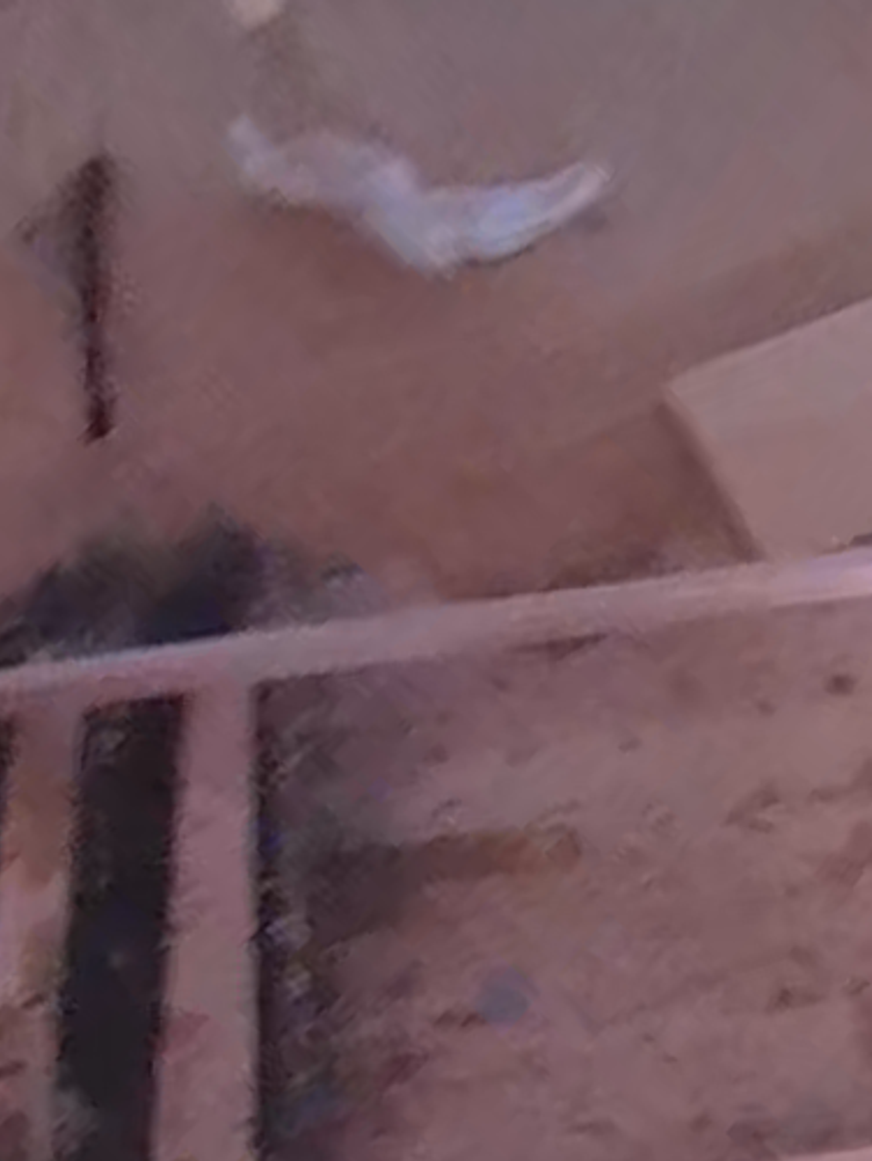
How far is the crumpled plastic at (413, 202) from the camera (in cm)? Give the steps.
Opposite edges: (226, 142), (606, 192)
True span ≈ 17.7 cm
Span in pixels = √((606 − 226)² + (192 − 142)²) = 383 px
Focal length ≈ 1530 px
Depth = focal length × true span / span in pixels = 1530 × 17.7 / 383 = 70.7 cm
